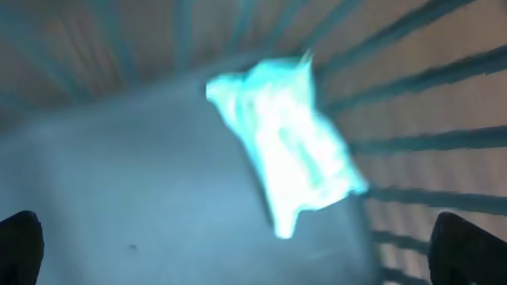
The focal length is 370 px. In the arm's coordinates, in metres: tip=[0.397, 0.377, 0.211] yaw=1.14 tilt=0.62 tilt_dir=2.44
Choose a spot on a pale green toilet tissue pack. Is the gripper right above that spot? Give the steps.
Pale green toilet tissue pack: pixel (263, 99)
Where the gripper would land: (180, 180)
Gap right in the picture ~ 0.057 m
Gap up in the picture ~ 0.060 m
Picture right, in the arm's axes = (cos(yaw), sin(yaw)) = (cos(1.14), sin(1.14)) = (0.418, 0.909)
Picture up, in the arm's axes = (-sin(yaw), cos(yaw)) = (-0.909, 0.418)
Move = gap right * picture right + gap up * picture up = 0.057 * (0.418, 0.909) + 0.060 * (-0.909, 0.418) = (-0.031, 0.077) m
Goal = tip + move = (0.397, 0.377) + (-0.031, 0.077) = (0.366, 0.454) m
Distance to move = sqrt((-0.031)**2 + 0.077**2) = 0.083 m
Lined up (within 0.02 m)? 0.083 >= 0.02, so no
